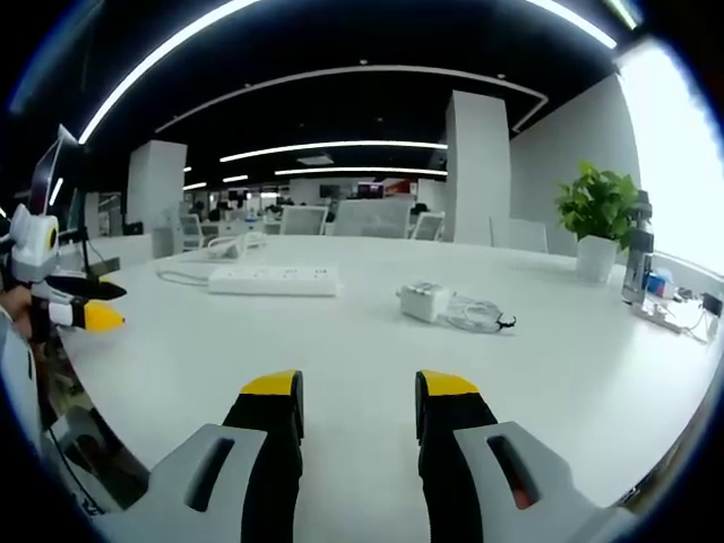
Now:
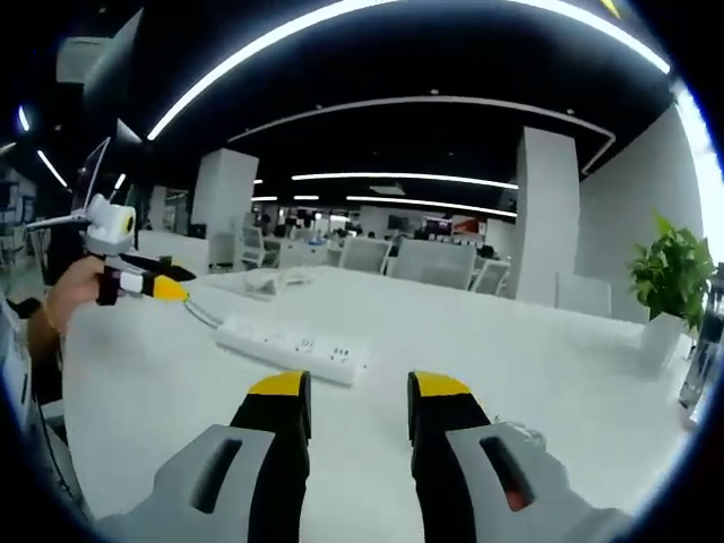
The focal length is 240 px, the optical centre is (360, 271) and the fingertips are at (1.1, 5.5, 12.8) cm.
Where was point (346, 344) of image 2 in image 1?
[322, 268]
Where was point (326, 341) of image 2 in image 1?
[306, 267]
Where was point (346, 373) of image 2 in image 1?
[328, 287]
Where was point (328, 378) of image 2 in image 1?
[314, 294]
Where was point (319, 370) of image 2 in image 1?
[306, 290]
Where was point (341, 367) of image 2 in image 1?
[323, 283]
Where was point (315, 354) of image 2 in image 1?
[299, 277]
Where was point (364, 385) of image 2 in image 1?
[345, 298]
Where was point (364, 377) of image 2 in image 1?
[344, 292]
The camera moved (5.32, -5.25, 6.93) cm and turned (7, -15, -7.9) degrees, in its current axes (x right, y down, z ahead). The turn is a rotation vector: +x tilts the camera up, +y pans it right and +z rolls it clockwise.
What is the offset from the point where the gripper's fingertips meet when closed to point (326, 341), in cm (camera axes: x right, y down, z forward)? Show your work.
Match in image 1: (306, 267)
Lens distortion: small
Without the rotation = (306, 267) rotated by (-7, 15, 7.9) degrees = (369, 293)
Parallax in y = 293 - 341 = -48 px
Pixels from centre = 293 - 271 = 22 px
Depth = (focal length · move down - pixels from centre · move ahead) / parallax = (240 · (-5.25) - 22 · 6.93) / (-48) = (-1260 - 152.46) / (-48) = -1412.46 / (-48) = 29.4 cm
Right of the camera ≈ -4.3 cm
Down from the camera ≈ 8.8 cm
From the fingertips = (right, down, depth) - fingertips = (-4.3, 8.8, 29.4) - (1.1, 5.5, 12.8) = (-5.4, 3.3, 16.6) cm
Between the fingers? no
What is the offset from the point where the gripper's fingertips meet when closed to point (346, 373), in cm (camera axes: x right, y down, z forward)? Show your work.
Match in image 1: (328, 287)
Lens distortion: too large to triangulate
Depth ≈ 24.7 cm
Right of the camera ≈ -1.5 cm
Down from the camera ≈ 11.3 cm
From the fingertips = (right, down, depth) - fingertips = (-1.5, 11.3, 24.7) - (1.1, 5.5, 12.8) = (-2.6, 5.8, 11.9) cm
Between the fingers? no
